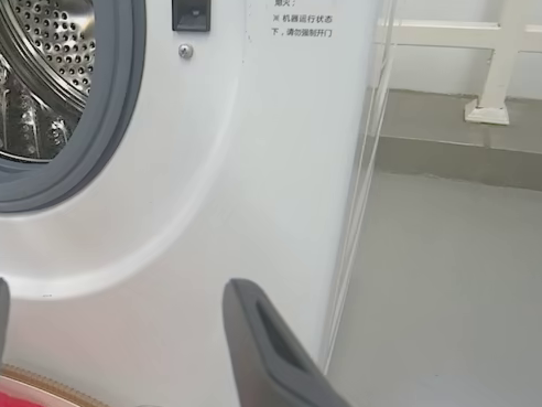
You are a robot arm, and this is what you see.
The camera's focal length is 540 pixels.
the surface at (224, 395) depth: 45.5cm
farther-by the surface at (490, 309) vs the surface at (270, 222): 53.5cm
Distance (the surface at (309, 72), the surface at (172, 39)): 8.8cm
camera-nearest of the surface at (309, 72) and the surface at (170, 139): the surface at (309, 72)
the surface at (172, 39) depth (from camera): 33.8cm
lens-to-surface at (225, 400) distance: 45.7cm
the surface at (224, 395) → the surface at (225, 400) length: 0.6cm
